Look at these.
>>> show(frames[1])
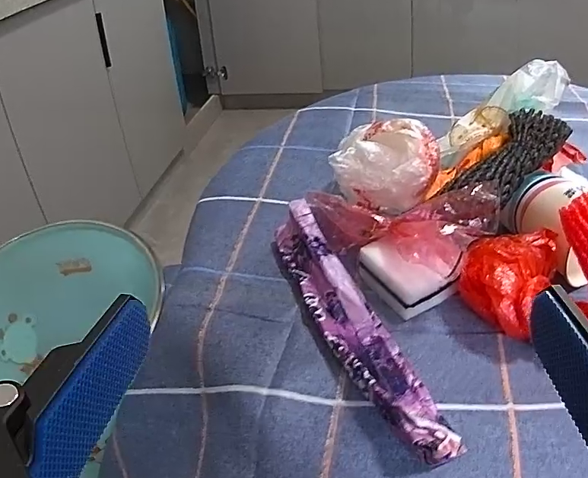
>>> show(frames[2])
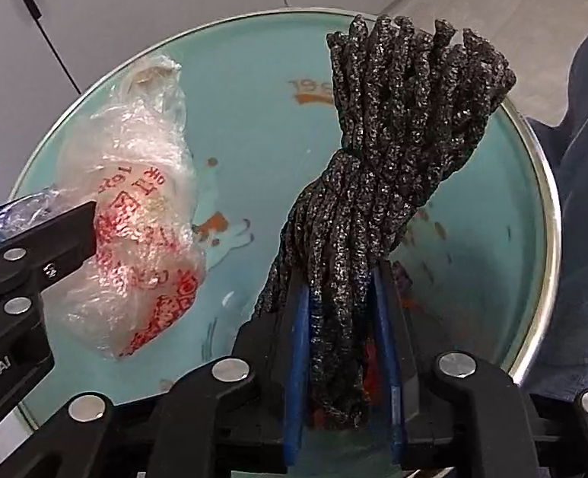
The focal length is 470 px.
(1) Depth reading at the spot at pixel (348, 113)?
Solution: 4.6 in
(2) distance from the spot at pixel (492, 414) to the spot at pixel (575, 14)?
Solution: 53.8 in
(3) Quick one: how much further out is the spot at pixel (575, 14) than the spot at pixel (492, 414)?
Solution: 37.6 in
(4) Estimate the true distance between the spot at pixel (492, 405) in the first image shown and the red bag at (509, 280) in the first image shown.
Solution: 2.8 in
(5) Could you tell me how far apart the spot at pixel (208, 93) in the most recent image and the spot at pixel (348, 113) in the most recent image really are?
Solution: 5.9 in
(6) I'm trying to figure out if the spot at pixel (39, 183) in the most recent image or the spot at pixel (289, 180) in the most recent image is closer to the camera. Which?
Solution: The spot at pixel (39, 183) in the most recent image
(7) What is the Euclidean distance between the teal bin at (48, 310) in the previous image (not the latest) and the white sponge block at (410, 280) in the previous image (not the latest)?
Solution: 15.0 in
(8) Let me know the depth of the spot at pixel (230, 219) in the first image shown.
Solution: 14.8 in
